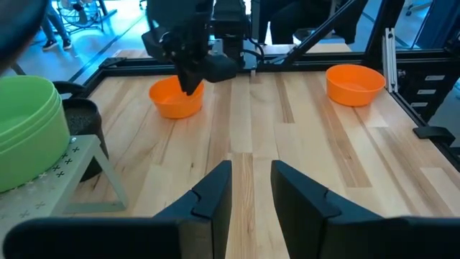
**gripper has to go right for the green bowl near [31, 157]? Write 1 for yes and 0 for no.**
0

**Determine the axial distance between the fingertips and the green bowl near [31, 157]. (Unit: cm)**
8.0

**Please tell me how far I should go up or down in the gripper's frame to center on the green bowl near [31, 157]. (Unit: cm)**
down 3.2

